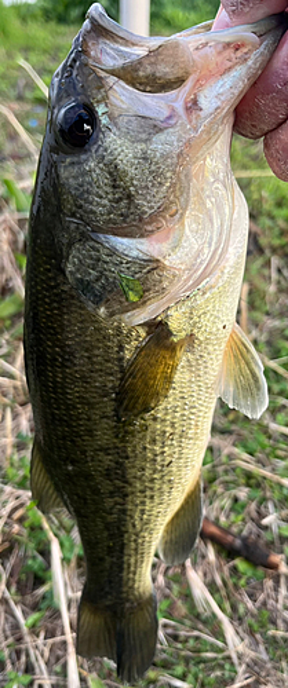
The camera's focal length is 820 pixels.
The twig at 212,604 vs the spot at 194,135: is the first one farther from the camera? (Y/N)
Y.
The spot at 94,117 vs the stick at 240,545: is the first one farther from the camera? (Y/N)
N.
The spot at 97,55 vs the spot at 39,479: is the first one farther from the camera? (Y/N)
N.
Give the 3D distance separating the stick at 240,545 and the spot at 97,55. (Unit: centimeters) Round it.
45 cm.
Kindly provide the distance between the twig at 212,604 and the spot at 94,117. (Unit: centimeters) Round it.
43 cm.
